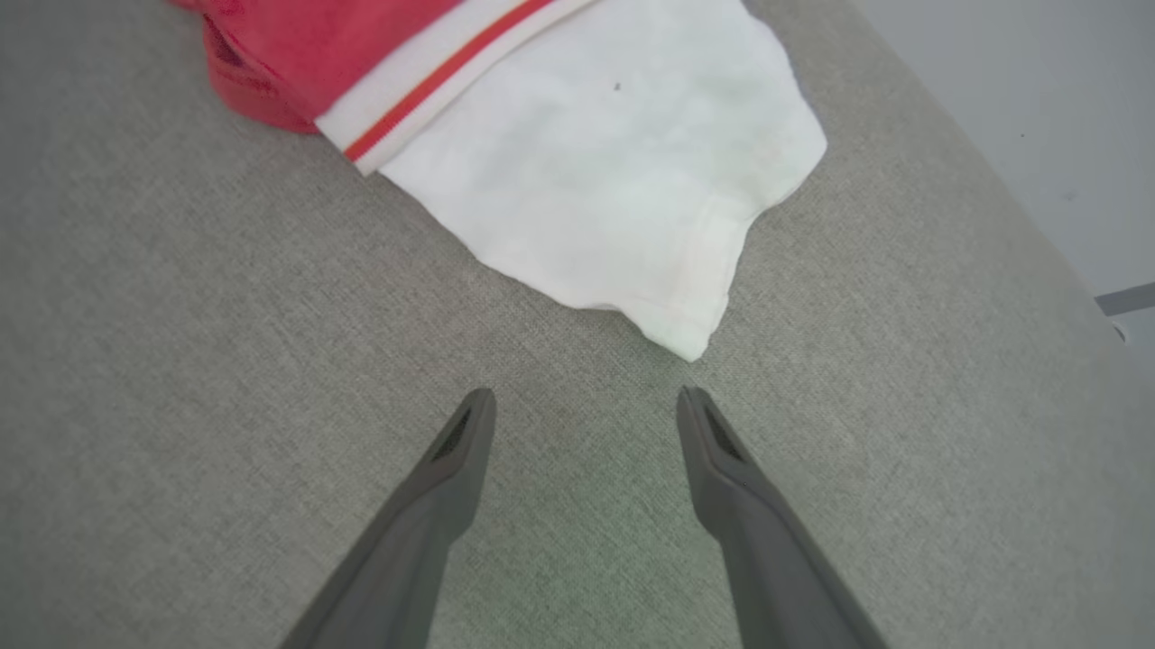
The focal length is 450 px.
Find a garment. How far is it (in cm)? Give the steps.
Position in the image: (611, 154)
Opposite edges: (497, 63), (754, 218)
Span in pixels = sqrt((754 - 497)^2 + (218 - 63)^2) = 300 px
Real span ≈ 9.7 cm
Distance from the camera = focal length * real span / span in pixels = 450 * 9.7 / 300 = 14.6 cm
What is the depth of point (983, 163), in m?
0.25
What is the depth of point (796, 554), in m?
0.07
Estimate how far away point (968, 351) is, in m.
0.20
